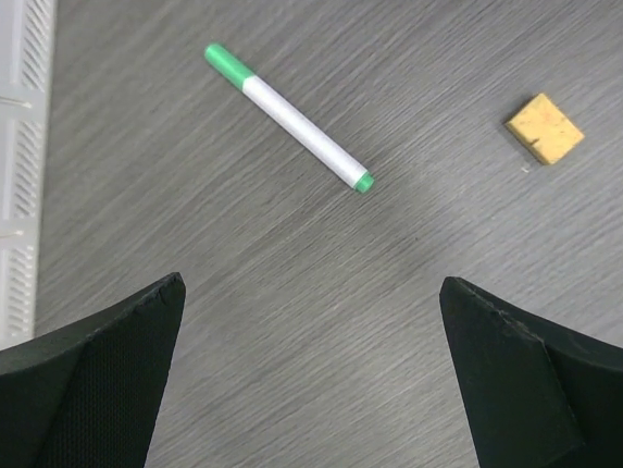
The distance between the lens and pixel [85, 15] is 26.7 centimeters.
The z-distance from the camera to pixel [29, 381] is 7.0 centimeters.
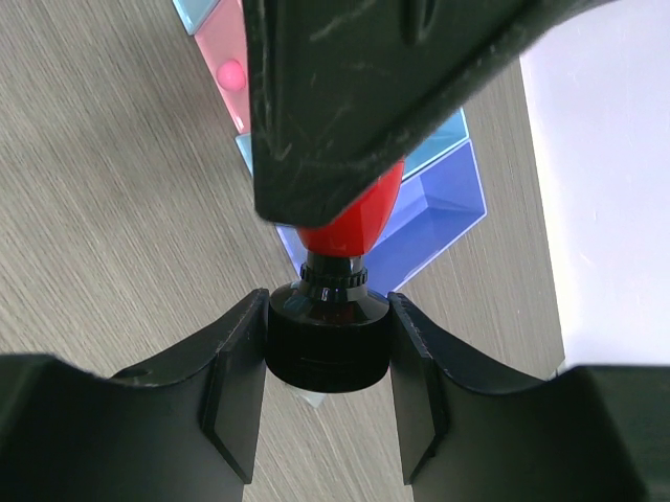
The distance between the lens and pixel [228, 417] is 8.7 centimeters.
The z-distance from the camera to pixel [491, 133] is 48.1 centimeters.
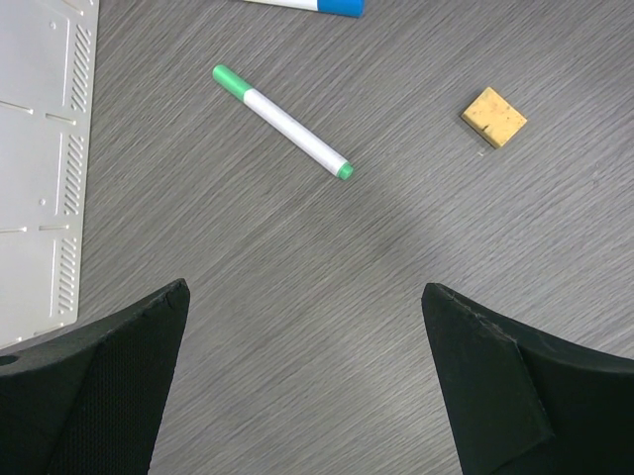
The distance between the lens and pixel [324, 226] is 27.8 centimeters.
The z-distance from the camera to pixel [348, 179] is 27.2 centimeters.
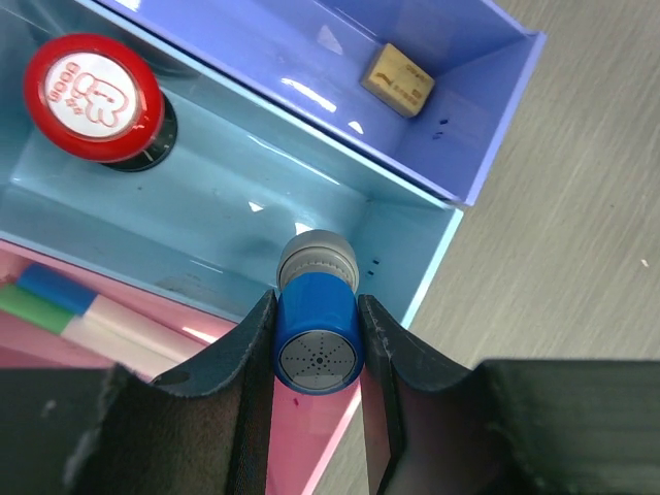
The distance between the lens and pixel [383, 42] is 20.8 centimeters.
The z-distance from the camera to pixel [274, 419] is 20.9 centimeters.
